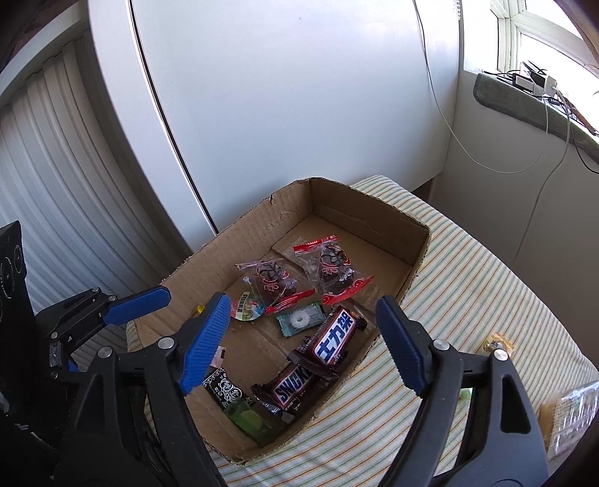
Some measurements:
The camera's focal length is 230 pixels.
- In three-dimensional space, how far apart are the spot at pixel column 333, row 329 and the cardboard box at pixel column 359, row 214?
- Somewhere around 13.8 cm.
- Say the depth of the spot at pixel column 348, row 246.
- I'd say 26.6 cm.
- What's the z-distance of the cardboard box at pixel column 359, row 214 from the camera?
- It's roughly 25.8 cm from the lens.
